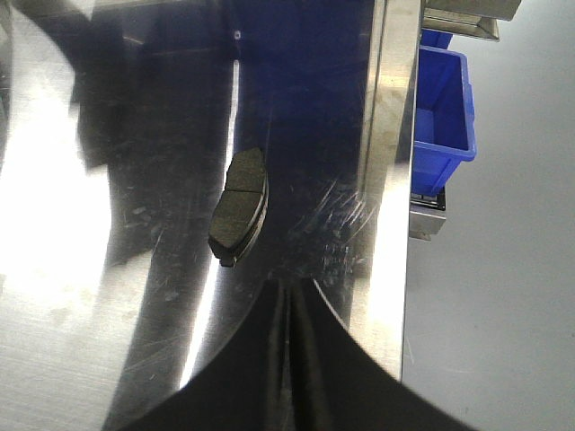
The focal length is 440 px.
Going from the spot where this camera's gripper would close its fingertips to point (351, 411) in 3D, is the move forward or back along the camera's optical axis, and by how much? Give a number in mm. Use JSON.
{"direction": "back", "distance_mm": 59}

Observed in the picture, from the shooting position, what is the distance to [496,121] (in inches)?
57.30

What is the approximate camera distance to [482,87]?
154.8 centimetres

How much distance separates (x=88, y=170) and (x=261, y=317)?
1.139 feet

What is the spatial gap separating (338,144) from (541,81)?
1456 millimetres

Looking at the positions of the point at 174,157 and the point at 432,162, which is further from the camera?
the point at 432,162

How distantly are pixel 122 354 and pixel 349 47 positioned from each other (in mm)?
366

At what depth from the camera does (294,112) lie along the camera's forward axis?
1.382ft

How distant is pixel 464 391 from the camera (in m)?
1.02

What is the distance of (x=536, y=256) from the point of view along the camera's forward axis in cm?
118.0

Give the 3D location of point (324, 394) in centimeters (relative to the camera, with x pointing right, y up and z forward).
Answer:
(0.6, -2.9, 6.7)

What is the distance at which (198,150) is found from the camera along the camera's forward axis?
0.40m

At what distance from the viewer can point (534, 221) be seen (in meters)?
1.24

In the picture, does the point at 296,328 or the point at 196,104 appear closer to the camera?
the point at 296,328

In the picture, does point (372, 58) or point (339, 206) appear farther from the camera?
point (372, 58)

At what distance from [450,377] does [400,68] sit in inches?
33.28

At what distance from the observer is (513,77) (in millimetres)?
1561

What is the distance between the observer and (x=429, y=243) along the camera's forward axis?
4.066ft

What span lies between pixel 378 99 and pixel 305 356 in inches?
14.74

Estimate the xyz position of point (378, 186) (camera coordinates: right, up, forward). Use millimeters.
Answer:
(75, 12, 365)

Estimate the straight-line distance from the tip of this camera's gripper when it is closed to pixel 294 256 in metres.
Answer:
0.21

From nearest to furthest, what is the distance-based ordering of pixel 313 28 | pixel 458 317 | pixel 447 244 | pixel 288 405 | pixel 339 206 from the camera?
1. pixel 288 405
2. pixel 339 206
3. pixel 313 28
4. pixel 458 317
5. pixel 447 244

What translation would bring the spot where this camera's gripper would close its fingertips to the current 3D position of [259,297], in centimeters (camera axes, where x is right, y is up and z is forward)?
(-0.6, 0.8, -1.8)

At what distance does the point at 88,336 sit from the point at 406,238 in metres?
0.24

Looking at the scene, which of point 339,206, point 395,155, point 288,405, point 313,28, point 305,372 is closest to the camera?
point 305,372

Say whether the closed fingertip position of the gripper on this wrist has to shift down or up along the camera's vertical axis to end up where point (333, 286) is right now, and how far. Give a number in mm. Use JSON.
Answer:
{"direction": "down", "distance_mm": 31}

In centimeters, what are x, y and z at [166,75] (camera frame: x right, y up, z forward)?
(-12.6, 13.1, 46.7)
